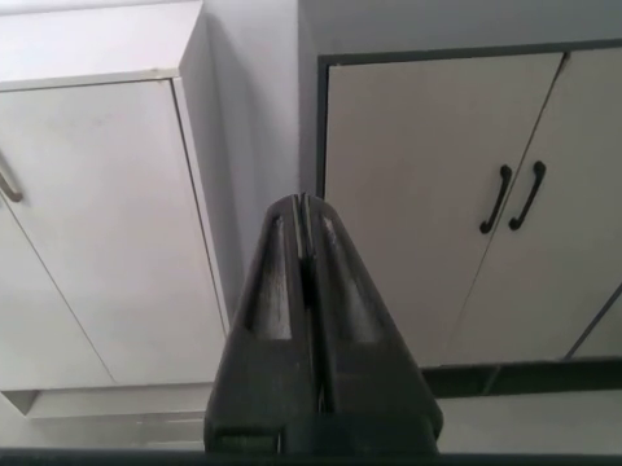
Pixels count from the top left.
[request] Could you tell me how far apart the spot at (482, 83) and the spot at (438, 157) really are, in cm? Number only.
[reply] 11.8
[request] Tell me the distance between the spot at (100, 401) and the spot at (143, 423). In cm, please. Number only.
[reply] 13.1
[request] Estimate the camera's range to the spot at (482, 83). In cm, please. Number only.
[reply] 57.5
